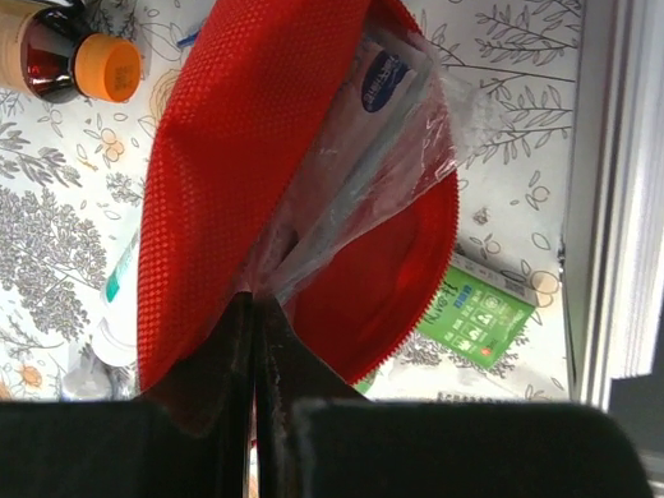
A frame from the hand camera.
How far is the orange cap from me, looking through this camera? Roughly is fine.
From where the picture was taken, the orange cap is about 24 centimeters away.

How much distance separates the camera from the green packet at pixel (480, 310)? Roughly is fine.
Along the camera's viewing axis, the green packet at pixel (480, 310) is 22 centimeters out.

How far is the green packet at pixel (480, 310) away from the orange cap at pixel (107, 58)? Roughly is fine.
A string stretched from the green packet at pixel (480, 310) to the orange cap at pixel (107, 58) would measure 19 centimeters.

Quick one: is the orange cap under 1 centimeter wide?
No.

